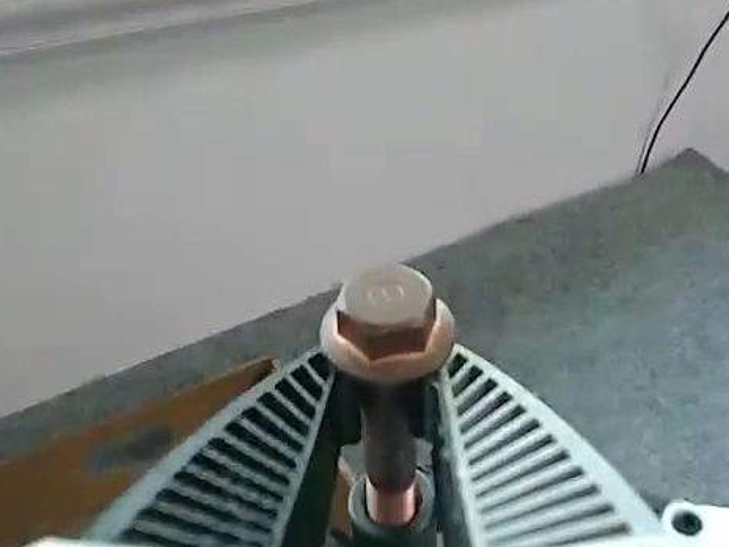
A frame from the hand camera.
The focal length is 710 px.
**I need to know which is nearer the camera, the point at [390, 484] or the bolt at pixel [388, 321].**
the bolt at pixel [388, 321]

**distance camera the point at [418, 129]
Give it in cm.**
53 cm

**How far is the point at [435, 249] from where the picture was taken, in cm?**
62 cm

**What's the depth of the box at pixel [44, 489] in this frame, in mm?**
378 mm

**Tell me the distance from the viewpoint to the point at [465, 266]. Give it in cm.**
60 cm

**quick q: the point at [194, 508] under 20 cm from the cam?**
yep

